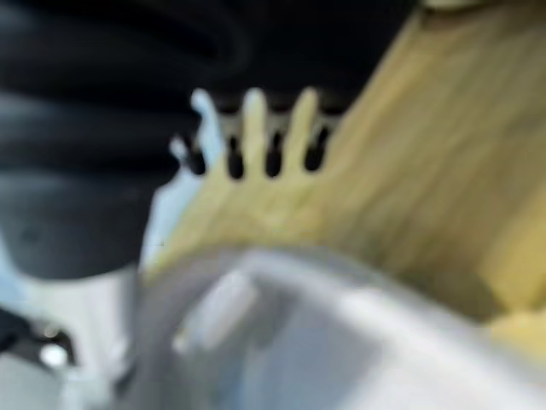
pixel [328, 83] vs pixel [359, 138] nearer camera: pixel [328, 83]
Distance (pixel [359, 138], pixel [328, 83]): 10.6 centimeters
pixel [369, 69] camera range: 7.7 centimeters
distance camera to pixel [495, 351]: 8.2 centimeters
